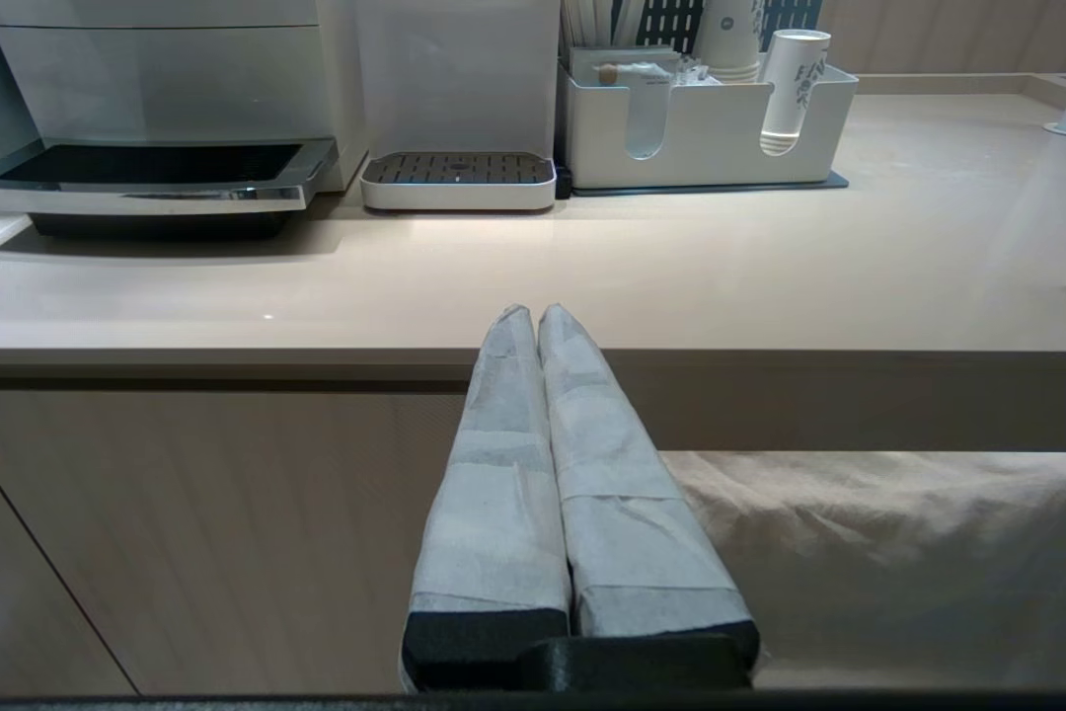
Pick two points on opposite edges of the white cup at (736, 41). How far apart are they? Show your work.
True size ~ 6.2 cm
Opposite edges: (696, 41), (760, 41)
Apparent size = 760 - 696 = 64 px
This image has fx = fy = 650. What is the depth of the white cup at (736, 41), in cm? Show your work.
Distance from the camera = focal length * true size / apparent size = 650 * 6.2 / 64 = 63.0 cm
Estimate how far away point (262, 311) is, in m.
0.482
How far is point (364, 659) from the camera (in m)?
0.673
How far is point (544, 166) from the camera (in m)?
0.641
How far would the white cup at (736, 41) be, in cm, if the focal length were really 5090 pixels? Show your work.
Distance from the camera = focal length * true size / apparent size = 5090 * 6.2 / 64 = 493.1 cm
